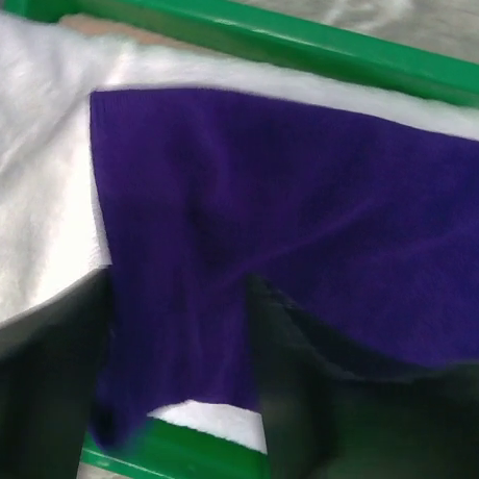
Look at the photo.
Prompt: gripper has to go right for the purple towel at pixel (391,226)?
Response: Yes

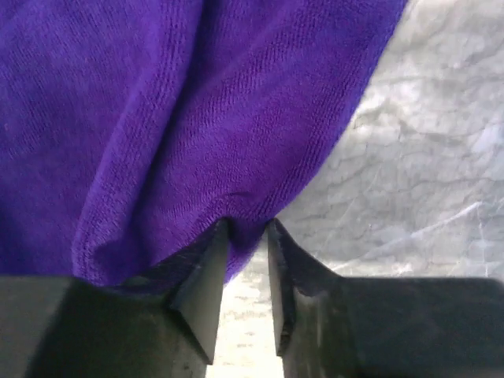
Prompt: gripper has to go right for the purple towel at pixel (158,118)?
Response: No

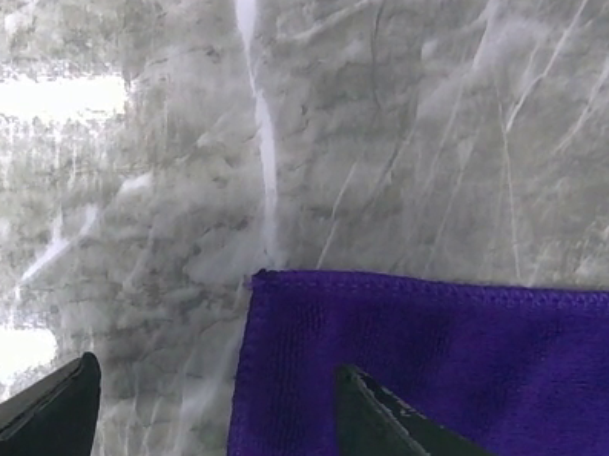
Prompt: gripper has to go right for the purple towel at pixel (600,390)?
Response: Yes

